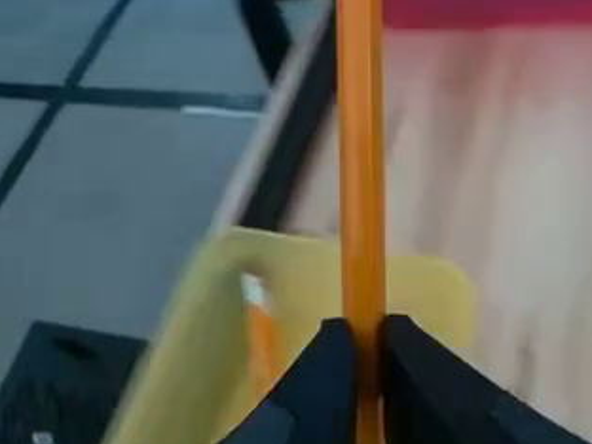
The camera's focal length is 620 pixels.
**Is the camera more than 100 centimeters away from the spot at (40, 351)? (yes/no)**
no

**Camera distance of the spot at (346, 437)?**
6.6 centimeters

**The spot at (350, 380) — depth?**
8.0 centimeters

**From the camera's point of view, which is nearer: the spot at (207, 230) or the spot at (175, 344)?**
the spot at (175, 344)

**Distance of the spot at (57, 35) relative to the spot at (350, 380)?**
237.1 centimeters

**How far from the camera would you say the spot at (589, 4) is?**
36.6 centimeters

